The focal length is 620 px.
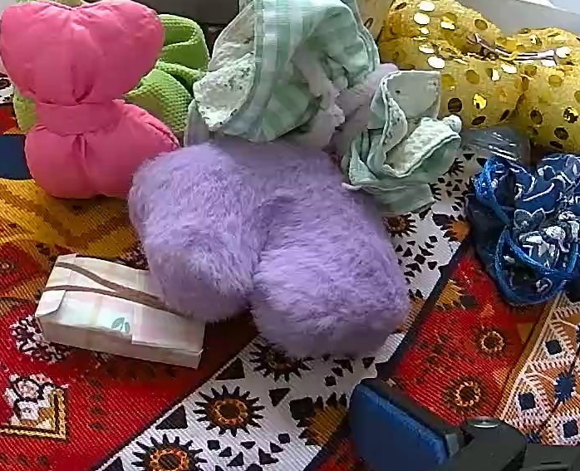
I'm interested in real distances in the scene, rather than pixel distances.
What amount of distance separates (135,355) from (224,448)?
0.108 feet

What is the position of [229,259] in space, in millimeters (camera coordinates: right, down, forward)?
(-14, 6, 147)

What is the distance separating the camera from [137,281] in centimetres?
16.2

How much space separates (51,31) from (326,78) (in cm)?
7.4

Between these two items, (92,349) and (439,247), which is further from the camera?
(439,247)

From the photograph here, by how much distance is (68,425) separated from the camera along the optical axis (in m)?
0.140

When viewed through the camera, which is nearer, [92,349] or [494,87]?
[92,349]

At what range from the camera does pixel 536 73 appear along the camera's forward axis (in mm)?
229

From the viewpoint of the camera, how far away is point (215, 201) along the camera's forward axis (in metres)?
0.155

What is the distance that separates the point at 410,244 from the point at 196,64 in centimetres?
9.9

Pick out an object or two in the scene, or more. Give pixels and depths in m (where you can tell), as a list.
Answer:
- gold sequinned bow [513, 78]: 0.227 m
- green scrunchie [155, 62]
- small folded paper packet [119, 307]: 0.153 m
- fluffy purple heart [272, 244]: 0.158 m
- pink stuffed bow [86, 95]: 0.160 m

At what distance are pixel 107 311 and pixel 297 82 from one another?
7.8cm

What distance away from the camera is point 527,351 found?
183 mm

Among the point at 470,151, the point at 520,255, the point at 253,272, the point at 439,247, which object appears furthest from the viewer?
the point at 470,151

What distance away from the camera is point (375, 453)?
0.125m

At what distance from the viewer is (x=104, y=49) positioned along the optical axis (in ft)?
0.503

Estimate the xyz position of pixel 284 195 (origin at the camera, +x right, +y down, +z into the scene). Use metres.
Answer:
(-0.001, -0.010, 0.163)

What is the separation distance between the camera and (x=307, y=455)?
0.489 ft
